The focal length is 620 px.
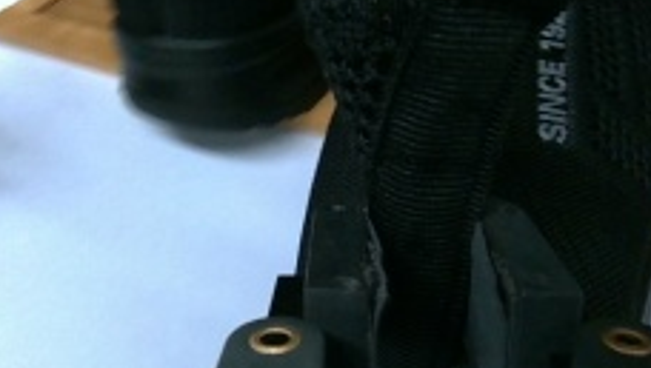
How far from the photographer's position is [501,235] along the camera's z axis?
0.276 ft

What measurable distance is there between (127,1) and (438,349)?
181 millimetres

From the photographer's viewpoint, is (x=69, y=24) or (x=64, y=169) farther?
(x=69, y=24)

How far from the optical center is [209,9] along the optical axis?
21.8cm

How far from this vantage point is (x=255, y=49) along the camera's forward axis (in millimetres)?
227

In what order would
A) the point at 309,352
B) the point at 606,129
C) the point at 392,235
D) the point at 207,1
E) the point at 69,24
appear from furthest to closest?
the point at 69,24 → the point at 207,1 → the point at 606,129 → the point at 392,235 → the point at 309,352

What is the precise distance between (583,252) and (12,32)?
33.7 cm

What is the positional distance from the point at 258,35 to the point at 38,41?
17.0 centimetres

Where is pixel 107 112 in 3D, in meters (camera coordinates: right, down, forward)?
(-0.101, -0.033, 0.296)

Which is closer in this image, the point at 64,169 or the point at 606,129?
the point at 606,129

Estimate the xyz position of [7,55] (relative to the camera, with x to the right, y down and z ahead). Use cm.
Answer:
(-17.2, -6.9, 34.7)

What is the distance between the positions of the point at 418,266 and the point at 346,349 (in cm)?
1.9

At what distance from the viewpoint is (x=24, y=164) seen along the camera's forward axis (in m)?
0.280

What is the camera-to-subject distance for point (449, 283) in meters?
0.088

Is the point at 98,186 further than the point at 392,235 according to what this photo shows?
Yes

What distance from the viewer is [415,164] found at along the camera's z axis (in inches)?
3.38

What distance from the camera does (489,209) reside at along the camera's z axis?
0.091 m

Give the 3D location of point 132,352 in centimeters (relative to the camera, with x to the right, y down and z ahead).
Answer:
(-6.2, 5.5, 20.4)

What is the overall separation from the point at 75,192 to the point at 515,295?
0.747 ft

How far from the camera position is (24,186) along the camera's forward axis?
27.0cm

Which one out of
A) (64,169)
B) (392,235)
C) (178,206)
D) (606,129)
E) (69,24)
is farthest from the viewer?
(69,24)

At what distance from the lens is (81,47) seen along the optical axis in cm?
32.4

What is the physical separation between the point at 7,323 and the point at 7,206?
0.061 m
